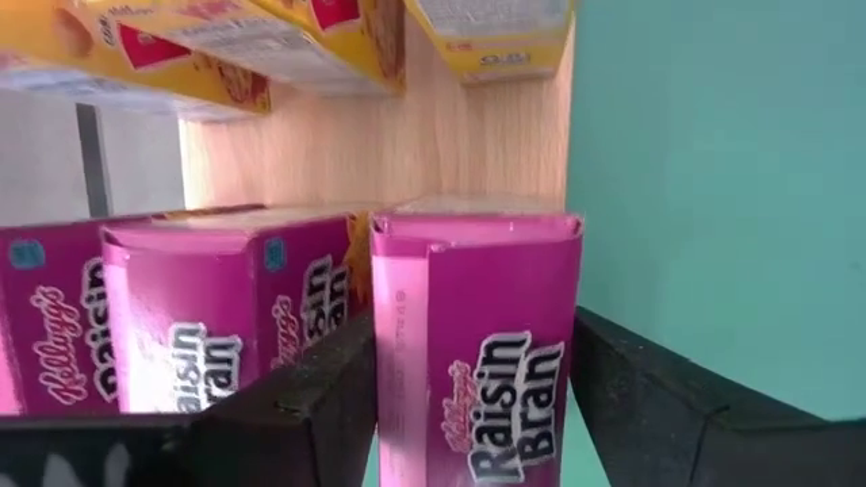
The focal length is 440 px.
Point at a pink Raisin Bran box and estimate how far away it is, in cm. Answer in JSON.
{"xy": [476, 272], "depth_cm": 7.9}
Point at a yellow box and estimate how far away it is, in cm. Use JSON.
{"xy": [73, 54], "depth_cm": 12.4}
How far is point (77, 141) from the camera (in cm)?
133.0
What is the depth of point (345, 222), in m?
0.140
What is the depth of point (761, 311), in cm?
22.1
